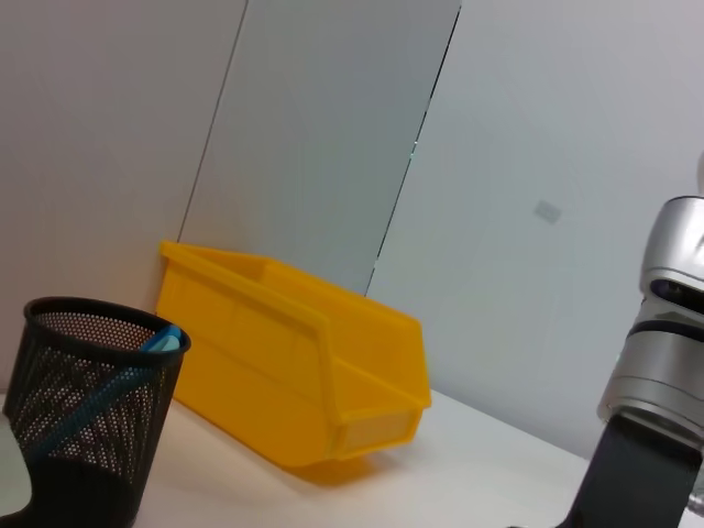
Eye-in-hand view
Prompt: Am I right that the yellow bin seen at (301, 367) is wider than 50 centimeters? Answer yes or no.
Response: No

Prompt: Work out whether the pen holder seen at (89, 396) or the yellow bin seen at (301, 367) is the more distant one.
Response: The yellow bin

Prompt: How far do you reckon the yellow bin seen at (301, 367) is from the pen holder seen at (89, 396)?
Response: 0.176 meters

